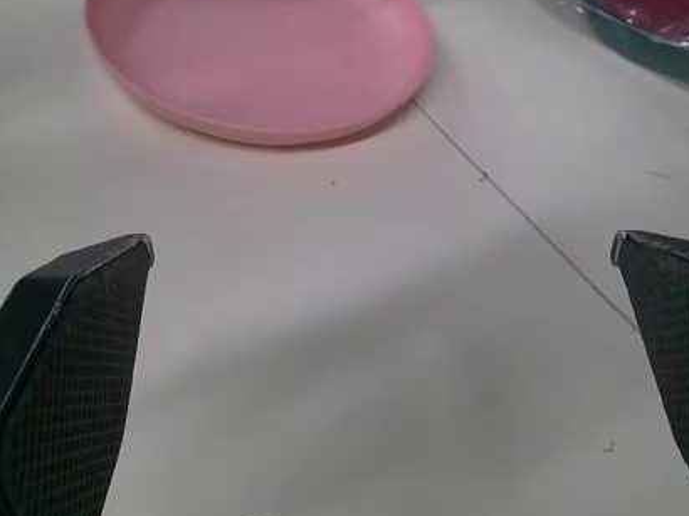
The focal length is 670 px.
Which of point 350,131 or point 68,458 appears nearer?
point 68,458

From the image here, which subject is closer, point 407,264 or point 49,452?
point 49,452

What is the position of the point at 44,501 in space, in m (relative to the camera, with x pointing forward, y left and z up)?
(0.064, 0.029, -0.024)

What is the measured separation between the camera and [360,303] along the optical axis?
28.4 centimetres

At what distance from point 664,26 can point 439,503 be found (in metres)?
0.360

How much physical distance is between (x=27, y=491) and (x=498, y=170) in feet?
1.077

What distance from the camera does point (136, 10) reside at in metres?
0.361

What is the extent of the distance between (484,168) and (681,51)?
183 mm

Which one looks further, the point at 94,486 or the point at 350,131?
the point at 350,131

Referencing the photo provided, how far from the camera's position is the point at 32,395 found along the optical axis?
61 millimetres

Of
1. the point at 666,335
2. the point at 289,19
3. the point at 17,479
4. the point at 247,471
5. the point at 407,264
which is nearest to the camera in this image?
the point at 17,479

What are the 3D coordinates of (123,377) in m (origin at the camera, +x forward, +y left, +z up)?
(0.089, 0.030, -0.016)

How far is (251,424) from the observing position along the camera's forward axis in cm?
23.2

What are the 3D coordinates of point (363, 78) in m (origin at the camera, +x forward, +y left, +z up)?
(0.373, -0.011, 0.102)

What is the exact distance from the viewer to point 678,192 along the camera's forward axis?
0.383 meters

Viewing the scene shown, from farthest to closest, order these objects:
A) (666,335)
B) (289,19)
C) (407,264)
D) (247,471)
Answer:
(289,19) → (407,264) → (247,471) → (666,335)

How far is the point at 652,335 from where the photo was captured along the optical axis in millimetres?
98

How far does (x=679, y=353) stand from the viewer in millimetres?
90

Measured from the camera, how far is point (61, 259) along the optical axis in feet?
0.271

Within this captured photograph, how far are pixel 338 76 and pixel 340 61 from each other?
0.016 metres

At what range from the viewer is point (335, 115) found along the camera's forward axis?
348mm

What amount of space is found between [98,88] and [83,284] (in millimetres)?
290

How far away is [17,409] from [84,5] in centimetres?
31.8
